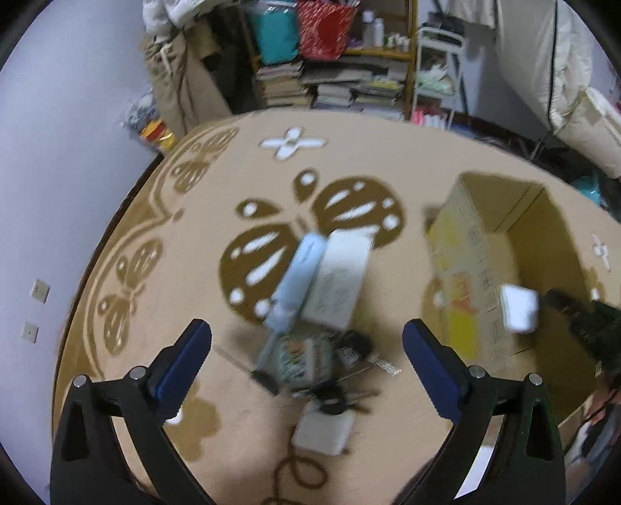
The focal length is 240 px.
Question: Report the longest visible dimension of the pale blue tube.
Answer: 11.7 cm

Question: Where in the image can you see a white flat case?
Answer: 341,279

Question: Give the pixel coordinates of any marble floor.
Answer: not visible

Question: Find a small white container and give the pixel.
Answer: 322,431

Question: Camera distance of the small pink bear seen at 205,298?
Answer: small pink bear not visible

